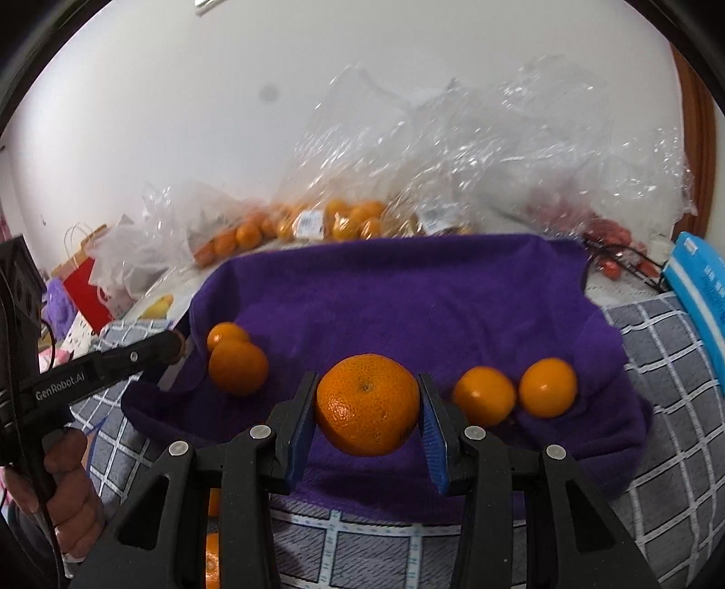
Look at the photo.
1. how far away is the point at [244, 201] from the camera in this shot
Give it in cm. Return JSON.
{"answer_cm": 38.9}
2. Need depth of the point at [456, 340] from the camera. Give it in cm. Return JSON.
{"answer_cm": 18.6}
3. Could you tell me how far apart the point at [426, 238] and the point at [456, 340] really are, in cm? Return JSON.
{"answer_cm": 10.2}
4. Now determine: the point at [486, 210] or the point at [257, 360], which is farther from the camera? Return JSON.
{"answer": "point at [486, 210]"}
